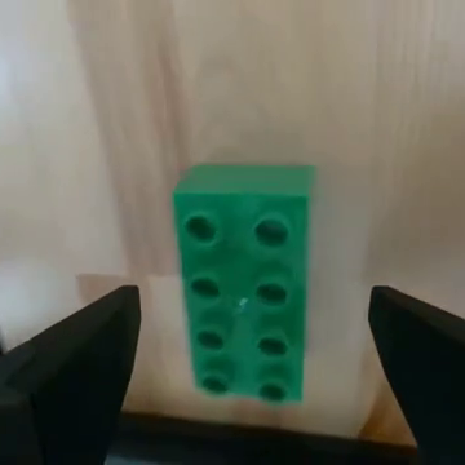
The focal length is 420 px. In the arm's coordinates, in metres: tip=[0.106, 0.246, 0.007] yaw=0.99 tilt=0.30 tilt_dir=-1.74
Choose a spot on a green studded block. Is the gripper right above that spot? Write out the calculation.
Green studded block: at (244, 297)
Where the gripper would land: (262, 299)
Error right in the picture ≈ -0.003 m
Error up in the picture ≈ 0.005 m
Picture right, in the arm's axes = (cos(yaw), sin(yaw)) = (cos(0.99), sin(0.99)) = (0.549, 0.836)
Picture up, in the arm's axes = (-sin(yaw), cos(yaw)) = (-0.836, 0.549)
Move = error right × picture right + error up × picture up = -0.003 × (0.549, 0.836) + 0.005 × (-0.836, 0.549) = (-0.006, 0.000) m
Target = tip + move = (0.106, 0.246) + (-0.006, 0.000) = (0.100, 0.246) m
Distance to move = √((-0.006)² + 0.000²) = 0.006 m
Lined up (within 0.02 m)? 0.006 < 0.02, so yes
